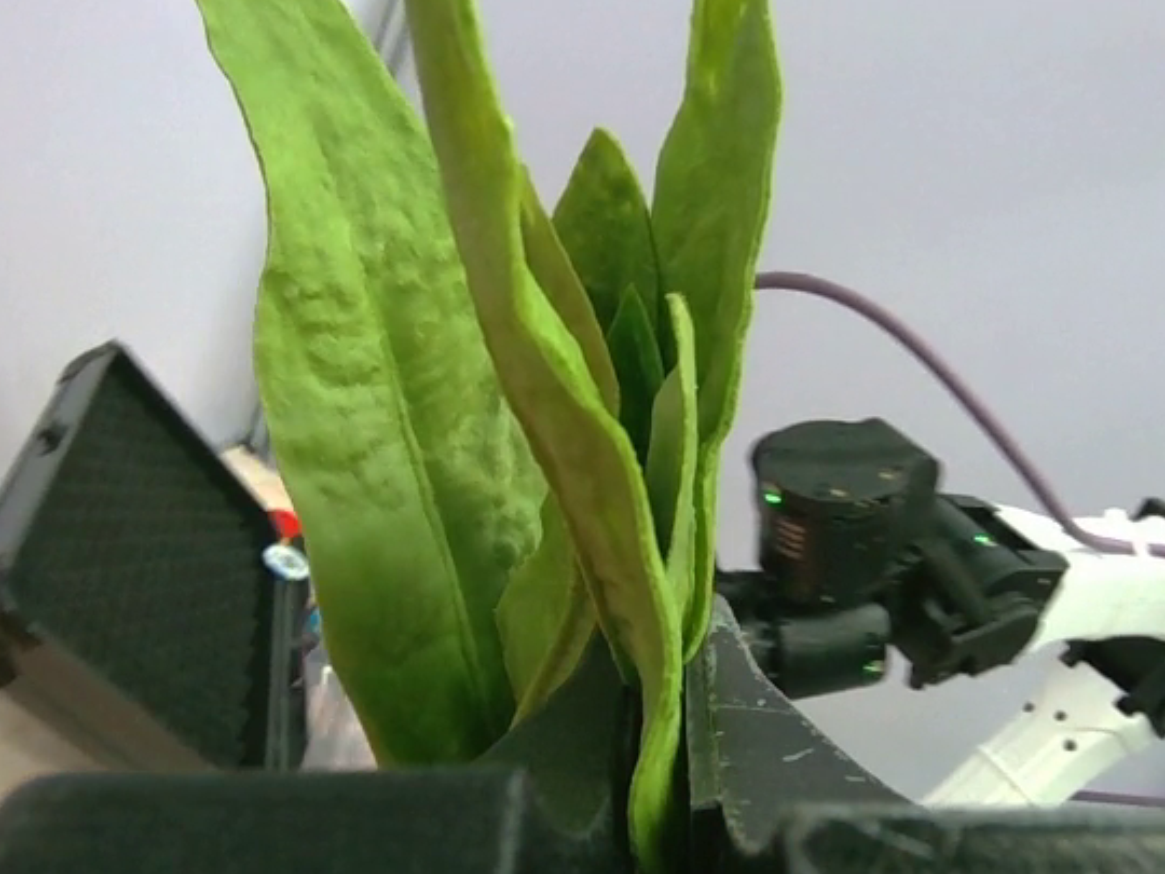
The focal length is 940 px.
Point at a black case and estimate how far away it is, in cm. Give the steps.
Location: (113, 607)
Opposite edges: (5, 480), (298, 683)
Size in the image = sqrt((298 - 5)^2 + (683 - 480)^2) = 356 px
Real size ≈ 22.7 cm
Distance from the camera = focal length * real size / size in the image = 940 * 22.7 / 356 = 59.9 cm
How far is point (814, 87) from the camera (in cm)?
79.8
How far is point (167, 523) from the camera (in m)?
0.663
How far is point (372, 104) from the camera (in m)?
0.140
